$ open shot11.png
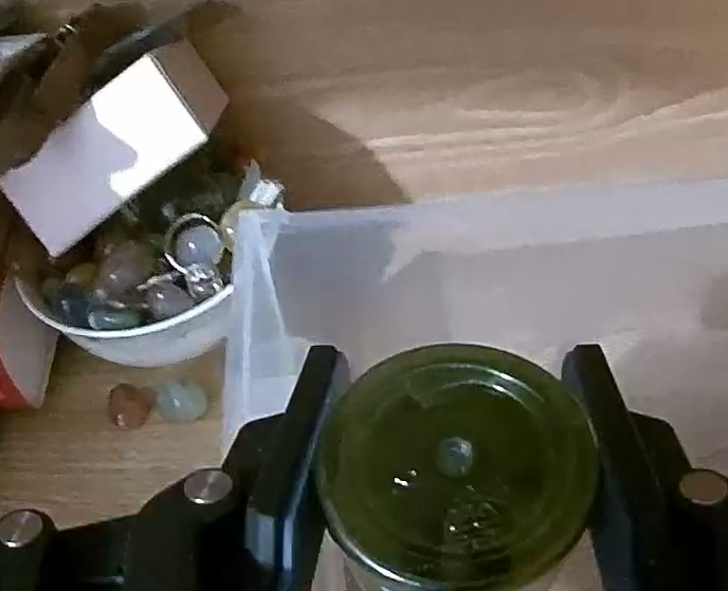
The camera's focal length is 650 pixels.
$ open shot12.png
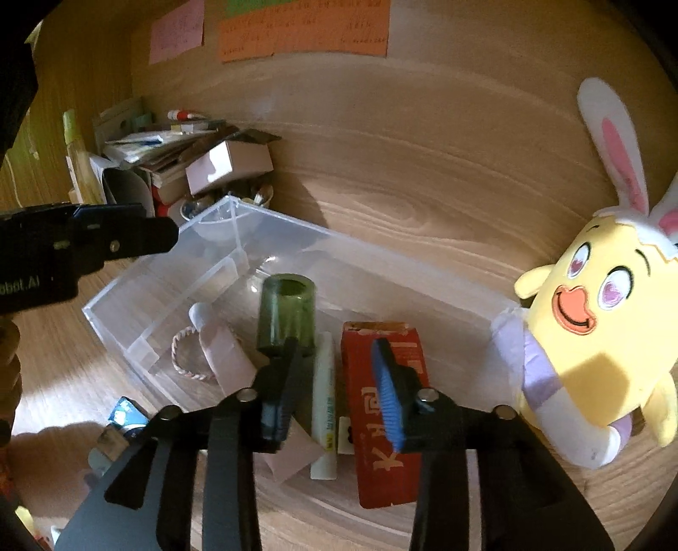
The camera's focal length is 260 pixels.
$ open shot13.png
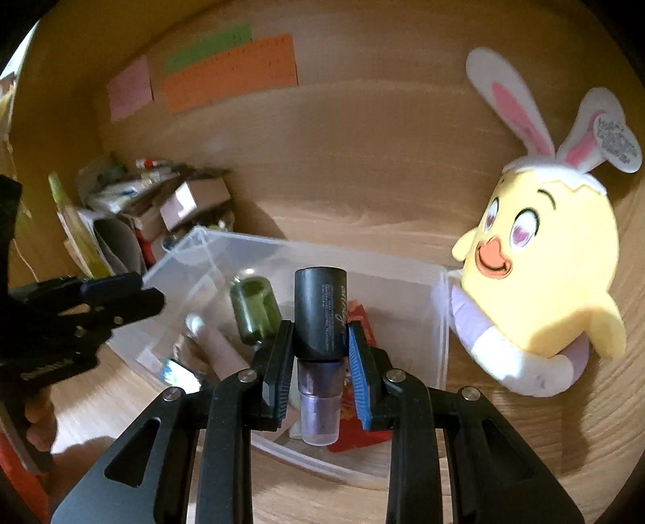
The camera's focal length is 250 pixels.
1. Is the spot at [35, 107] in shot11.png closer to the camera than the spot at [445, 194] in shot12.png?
yes
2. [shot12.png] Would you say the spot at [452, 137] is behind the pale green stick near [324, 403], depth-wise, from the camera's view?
yes
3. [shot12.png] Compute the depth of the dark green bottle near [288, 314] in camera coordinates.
17.1 centimetres
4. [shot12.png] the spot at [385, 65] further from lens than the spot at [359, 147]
no
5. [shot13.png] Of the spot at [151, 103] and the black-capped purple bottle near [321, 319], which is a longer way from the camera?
the spot at [151, 103]
